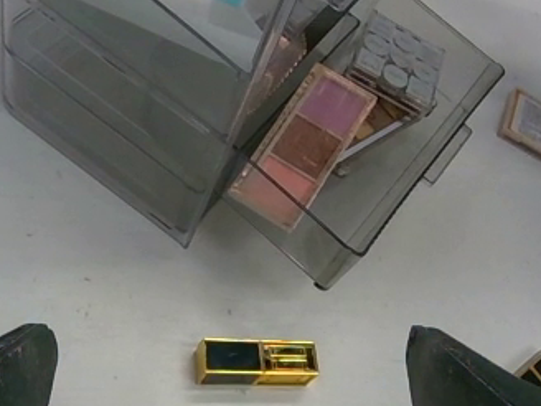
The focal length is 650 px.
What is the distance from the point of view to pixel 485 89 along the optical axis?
19.45 inches

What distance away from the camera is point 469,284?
51.0cm

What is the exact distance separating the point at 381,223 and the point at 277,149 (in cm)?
7.9

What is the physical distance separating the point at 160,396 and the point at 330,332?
5.06 inches

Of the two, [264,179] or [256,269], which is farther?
[256,269]

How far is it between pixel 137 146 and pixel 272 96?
0.089m

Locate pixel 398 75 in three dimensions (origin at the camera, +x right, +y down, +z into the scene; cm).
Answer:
(9.0, -9.0, 47.2)

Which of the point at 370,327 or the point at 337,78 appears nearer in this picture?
the point at 337,78

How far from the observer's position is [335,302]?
460 millimetres

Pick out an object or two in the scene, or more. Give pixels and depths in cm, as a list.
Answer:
- grey square palette (393,55): 48.1 cm

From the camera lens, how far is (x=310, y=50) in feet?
1.383

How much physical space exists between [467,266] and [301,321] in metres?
0.160

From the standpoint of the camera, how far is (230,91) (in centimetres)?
34.1

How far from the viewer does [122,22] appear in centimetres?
35.3

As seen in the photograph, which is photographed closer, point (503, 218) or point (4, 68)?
point (4, 68)

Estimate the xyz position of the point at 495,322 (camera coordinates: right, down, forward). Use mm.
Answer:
(174, 93, 498)

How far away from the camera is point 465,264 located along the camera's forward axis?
52.1cm

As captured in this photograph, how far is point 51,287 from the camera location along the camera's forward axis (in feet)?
1.304
